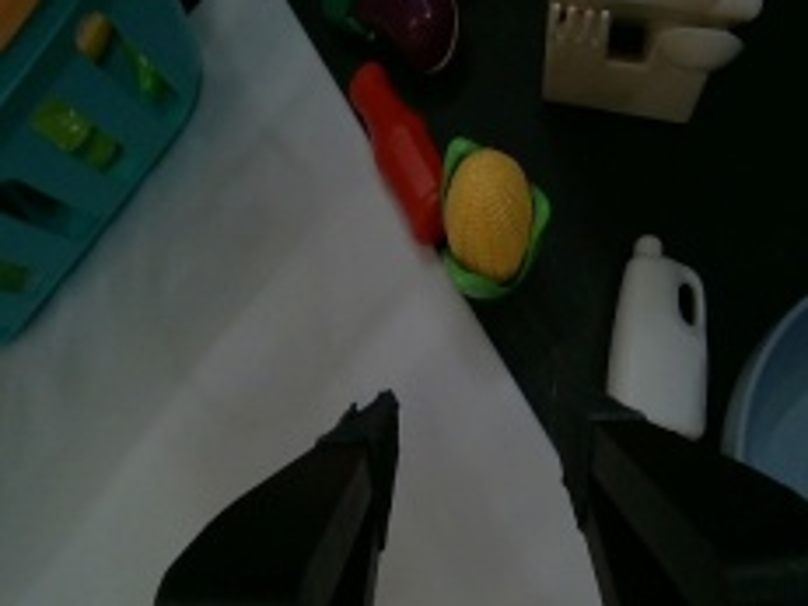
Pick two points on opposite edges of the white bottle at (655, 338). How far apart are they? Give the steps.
Actual size ≈ 3.6 cm
Opposite edges: (613, 338), (704, 338)
Size in the image = 704 - 613 = 91 px
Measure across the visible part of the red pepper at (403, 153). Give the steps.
Actual size ≈ 2.6 cm
Opposite edges: (378, 167), (431, 140)
Size in the image = √((431 - 378)² + (167 - 140)²) = 59 px
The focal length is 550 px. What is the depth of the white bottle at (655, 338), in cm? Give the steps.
Depth = focal length × actual size / size in the image = 550 × 3.6 / 91 = 21.8 cm
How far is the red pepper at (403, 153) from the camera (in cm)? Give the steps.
Depth = focal length × actual size / size in the image = 550 × 2.6 / 59 = 24.2 cm
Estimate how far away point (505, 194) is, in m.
0.189
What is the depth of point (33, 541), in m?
0.263
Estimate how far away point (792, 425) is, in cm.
22.4
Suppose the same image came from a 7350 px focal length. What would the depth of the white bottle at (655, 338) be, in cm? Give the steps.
Depth = focal length × actual size / size in the image = 7350 × 3.6 / 91 = 290.8 cm
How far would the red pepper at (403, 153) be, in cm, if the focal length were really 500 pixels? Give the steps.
Depth = focal length × actual size / size in the image = 500 × 2.6 / 59 = 22.0 cm
